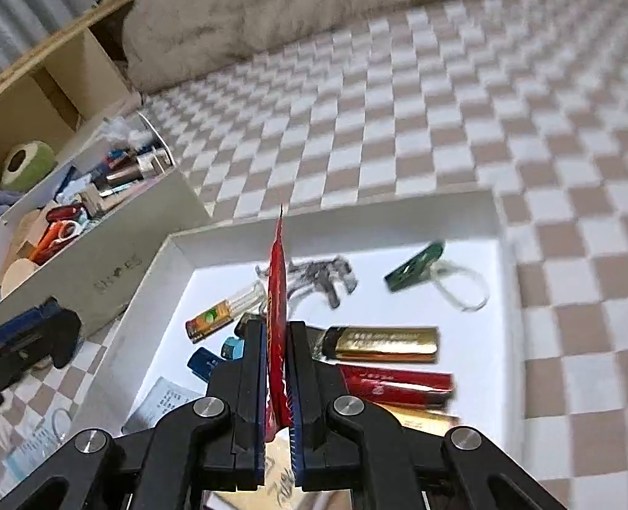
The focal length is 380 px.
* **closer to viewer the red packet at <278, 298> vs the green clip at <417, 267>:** The red packet.
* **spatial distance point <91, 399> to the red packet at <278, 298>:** 25.5 centimeters.
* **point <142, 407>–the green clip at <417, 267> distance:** 24.7 centimeters.
